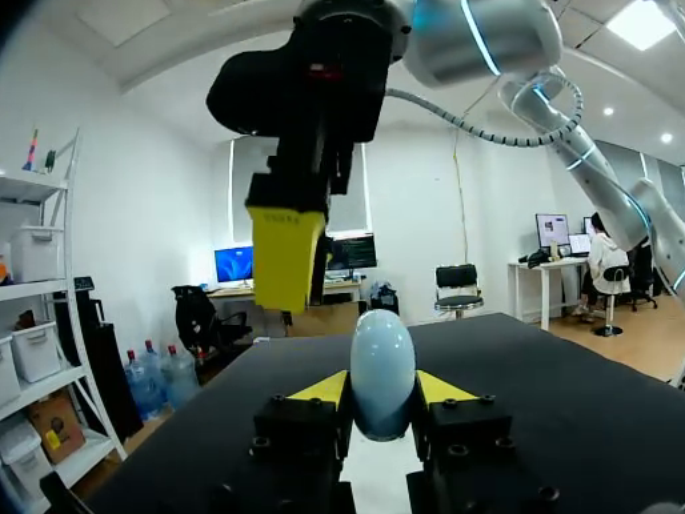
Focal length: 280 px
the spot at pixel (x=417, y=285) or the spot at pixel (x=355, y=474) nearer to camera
the spot at pixel (x=355, y=474)
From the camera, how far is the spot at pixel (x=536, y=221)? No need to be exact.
about 2.3 meters
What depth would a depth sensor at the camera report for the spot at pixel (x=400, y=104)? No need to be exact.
about 2.5 meters
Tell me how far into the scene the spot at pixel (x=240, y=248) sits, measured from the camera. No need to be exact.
about 2.8 meters
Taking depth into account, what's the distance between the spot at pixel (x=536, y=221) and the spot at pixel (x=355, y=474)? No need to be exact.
about 2.9 meters
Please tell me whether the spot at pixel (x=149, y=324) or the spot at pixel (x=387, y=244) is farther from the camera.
the spot at pixel (x=387, y=244)
